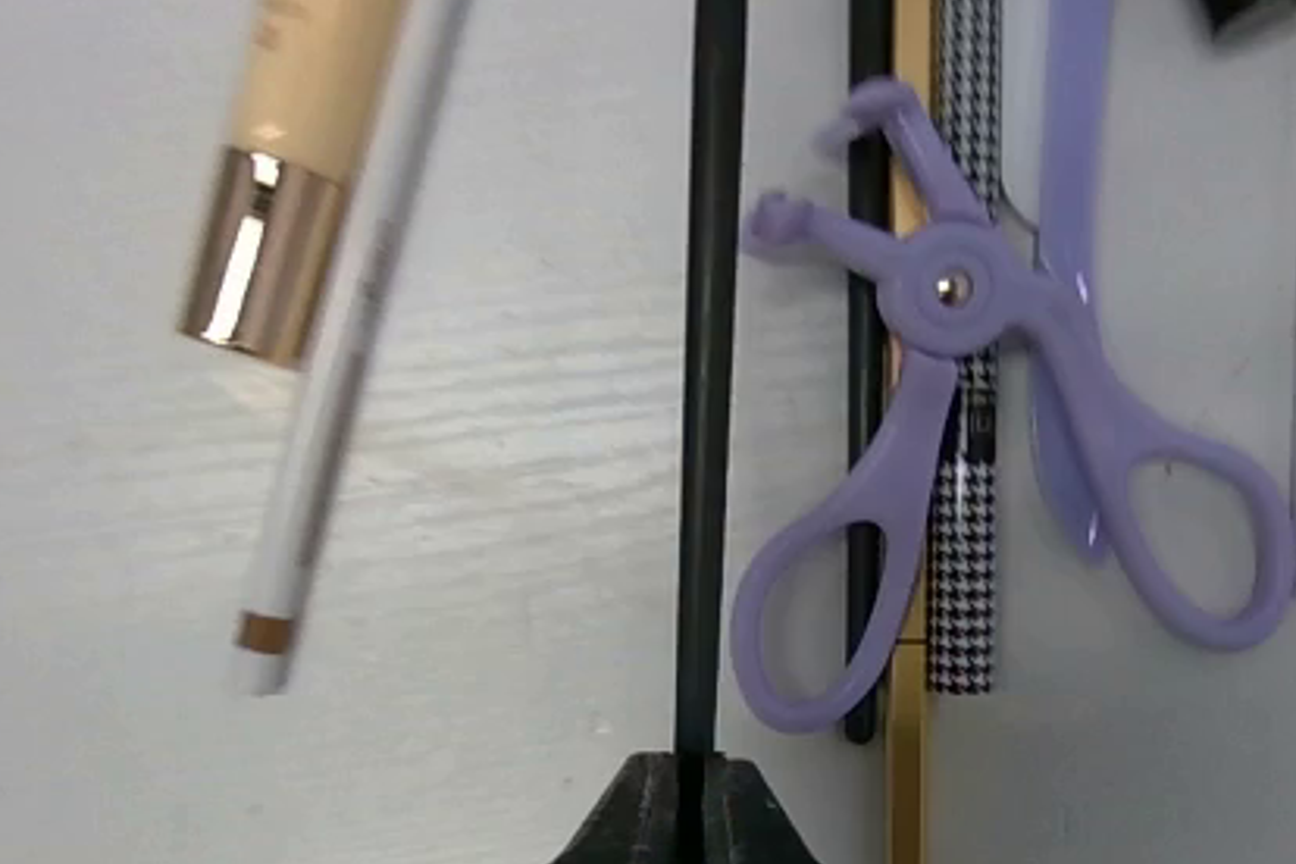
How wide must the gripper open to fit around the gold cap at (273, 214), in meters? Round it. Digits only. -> 0.02
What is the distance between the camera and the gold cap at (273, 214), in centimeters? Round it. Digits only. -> 18
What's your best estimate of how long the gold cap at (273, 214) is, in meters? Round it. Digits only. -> 0.03
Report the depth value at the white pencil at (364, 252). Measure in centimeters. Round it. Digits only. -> 19
